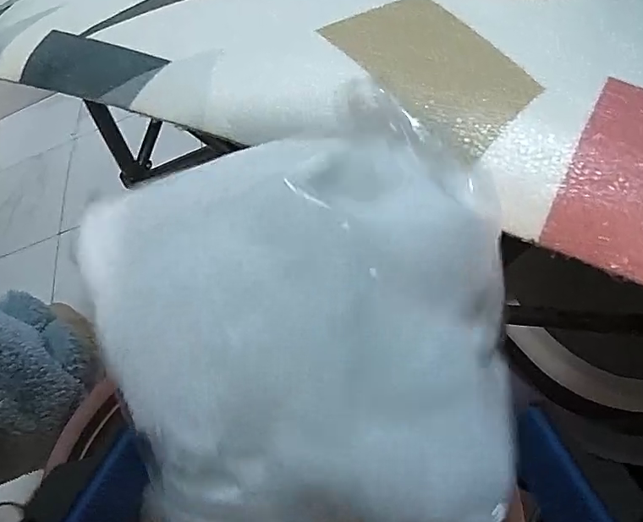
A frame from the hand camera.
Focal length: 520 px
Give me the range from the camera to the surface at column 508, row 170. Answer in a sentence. Its depth is about 5.2 inches.
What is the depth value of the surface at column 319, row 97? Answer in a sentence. It's 6.3 inches away.
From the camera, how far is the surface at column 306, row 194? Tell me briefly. Depth: 4.2 inches.
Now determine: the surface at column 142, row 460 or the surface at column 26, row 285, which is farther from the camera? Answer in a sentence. I think the surface at column 26, row 285.
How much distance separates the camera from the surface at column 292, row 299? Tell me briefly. 3.9 inches, roughly.
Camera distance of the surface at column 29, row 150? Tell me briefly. 42.7 inches, roughly.
